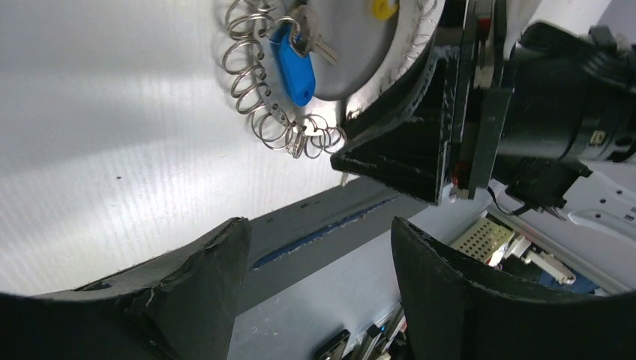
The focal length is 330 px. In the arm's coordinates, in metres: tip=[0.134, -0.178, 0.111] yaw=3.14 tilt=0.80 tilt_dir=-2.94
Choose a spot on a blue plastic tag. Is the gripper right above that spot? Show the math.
Blue plastic tag: pixel (295, 65)
Going straight down, the gripper lands at: (217, 144)
Error right in the picture ≈ 0.054 m
Error up in the picture ≈ 0.036 m
Picture right, in the arm's axes = (cos(yaw), sin(yaw)) = (cos(3.14), sin(3.14)) = (-1.000, 0.002)
Picture up, in the arm's axes = (-sin(yaw), cos(yaw)) = (-0.002, -1.000)
Move = error right * picture right + error up * picture up = 0.054 * (-1.000, 0.002) + 0.036 * (-0.002, -1.000) = (-0.054, -0.036) m
Target = tip + move = (0.134, -0.178) + (-0.054, -0.036) = (0.080, -0.214) m
Length of the move = sqrt((-0.054)^2 + (-0.036)^2) = 0.065 m
Lined up (within 0.02 m)? 0.065 >= 0.02, so no
